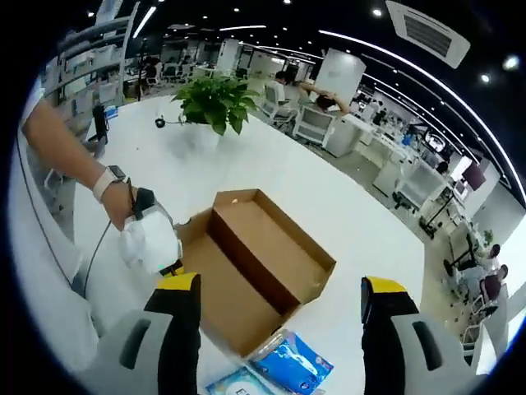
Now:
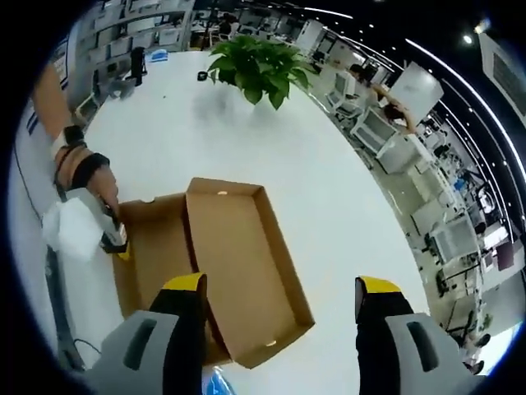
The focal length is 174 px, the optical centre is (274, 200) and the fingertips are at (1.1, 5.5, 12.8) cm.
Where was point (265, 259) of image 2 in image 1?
[283, 237]
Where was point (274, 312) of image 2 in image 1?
[306, 267]
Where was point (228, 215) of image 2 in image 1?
[245, 214]
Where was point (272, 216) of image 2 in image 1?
[276, 207]
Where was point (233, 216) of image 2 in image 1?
[249, 215]
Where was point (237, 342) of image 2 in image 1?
[299, 291]
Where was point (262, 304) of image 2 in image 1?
[298, 265]
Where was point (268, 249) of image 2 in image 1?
[282, 230]
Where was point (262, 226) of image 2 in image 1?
[271, 217]
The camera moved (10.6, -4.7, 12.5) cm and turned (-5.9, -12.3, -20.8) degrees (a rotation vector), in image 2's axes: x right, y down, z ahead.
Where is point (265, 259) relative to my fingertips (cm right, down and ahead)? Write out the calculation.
In image 1: (283, 237)
Lens distortion: small
Corrected for the turn = (283, 237) rotated by (5.9, 12.3, 20.8) degrees = (309, 227)
Shift in x = 309 - 265 = 44 px
Pixels from centre = 309 - 274 = 35 px
Depth = (focal length · move right - pixels from centre · move ahead) / shift = (174 · 10.6 - 35 · 12.5) / 44 = (1844.4 - 437.5) / 44 = 1406.9 / 44 = 32.0 cm
Right of the camera ≈ -1.8 cm
Down from the camera ≈ 11.3 cm
Offset = (right, down, depth) - fingertips = (-1.8, 11.3, 32.0) - (1.1, 5.5, 12.8) = (-2.9, 5.8, 19.2) cm
Would closing now pinch that exact spot? no
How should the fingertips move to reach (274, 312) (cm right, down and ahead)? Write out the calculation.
In image 1: (306, 267)
Lens distortion: too large to triangulate
Depth ≈ 26.2 cm
Right of the camera ≈ -0.1 cm
Down from the camera ≈ 19.7 cm
Offset = (right, down, depth) - fingertips = (-0.1, 19.7, 26.2) - (1.1, 5.5, 12.8) = (-1.2, 14.2, 13.4) cm
Would closing now pinch that exact spot? no
